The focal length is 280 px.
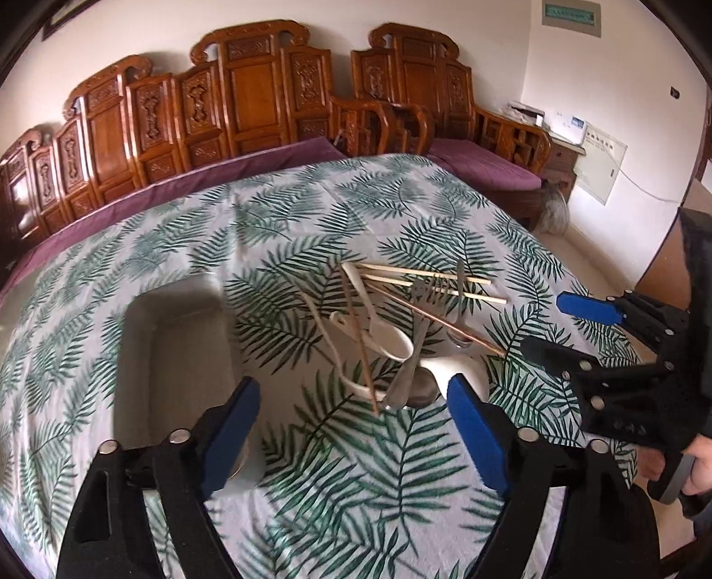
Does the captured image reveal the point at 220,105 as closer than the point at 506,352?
No

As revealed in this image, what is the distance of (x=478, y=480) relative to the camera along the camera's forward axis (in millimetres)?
174

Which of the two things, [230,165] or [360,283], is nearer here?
[360,283]

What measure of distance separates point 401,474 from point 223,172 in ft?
3.463

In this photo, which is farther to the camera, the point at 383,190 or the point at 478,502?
the point at 383,190

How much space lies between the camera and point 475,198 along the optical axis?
1.700ft

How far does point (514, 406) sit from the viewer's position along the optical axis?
220 mm

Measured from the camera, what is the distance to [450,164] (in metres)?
0.872

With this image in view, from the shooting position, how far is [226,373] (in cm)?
24.1

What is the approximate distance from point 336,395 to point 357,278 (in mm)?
143

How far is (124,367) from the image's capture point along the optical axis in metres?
0.186

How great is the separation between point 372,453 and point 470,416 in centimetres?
13.7

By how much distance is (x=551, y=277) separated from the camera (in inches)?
14.10

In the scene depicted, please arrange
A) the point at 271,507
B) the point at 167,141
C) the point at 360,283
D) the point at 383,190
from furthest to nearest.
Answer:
the point at 167,141 > the point at 383,190 > the point at 360,283 > the point at 271,507

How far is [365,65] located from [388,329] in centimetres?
131.0

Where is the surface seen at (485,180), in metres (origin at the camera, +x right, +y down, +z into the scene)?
(0.461, -0.395, 0.873)

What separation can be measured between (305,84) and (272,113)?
198mm

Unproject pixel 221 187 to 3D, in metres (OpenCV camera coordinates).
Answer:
(-0.292, -0.227, 0.534)

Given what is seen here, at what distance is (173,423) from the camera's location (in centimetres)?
19.7

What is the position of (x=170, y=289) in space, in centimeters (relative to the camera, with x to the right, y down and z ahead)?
(-20.0, -0.3, 25.4)

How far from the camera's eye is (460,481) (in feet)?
0.574

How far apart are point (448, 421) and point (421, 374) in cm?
5.0

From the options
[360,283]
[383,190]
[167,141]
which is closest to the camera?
[360,283]
